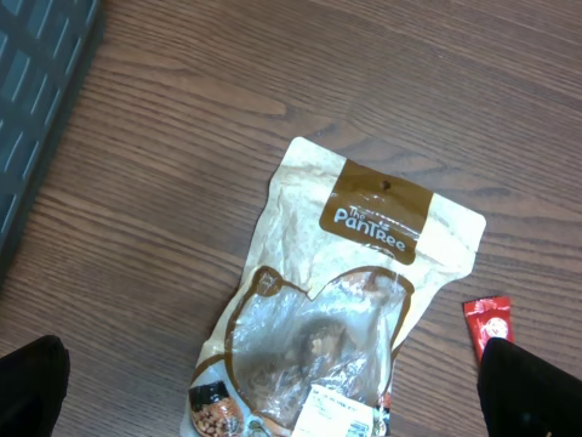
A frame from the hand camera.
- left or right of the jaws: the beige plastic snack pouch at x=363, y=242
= right
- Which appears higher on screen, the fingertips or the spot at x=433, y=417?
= the fingertips
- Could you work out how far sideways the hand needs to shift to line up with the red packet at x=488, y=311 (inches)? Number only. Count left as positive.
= -6.5
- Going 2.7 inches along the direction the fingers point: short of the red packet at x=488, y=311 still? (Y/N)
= Y
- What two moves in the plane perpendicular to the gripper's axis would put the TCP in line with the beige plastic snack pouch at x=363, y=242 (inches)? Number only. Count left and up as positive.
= [-2.5, -2.3]
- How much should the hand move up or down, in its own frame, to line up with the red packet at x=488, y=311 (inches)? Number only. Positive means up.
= -4.7
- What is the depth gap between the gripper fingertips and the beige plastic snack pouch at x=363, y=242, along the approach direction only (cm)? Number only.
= 16.2
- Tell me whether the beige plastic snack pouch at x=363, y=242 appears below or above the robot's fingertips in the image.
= above
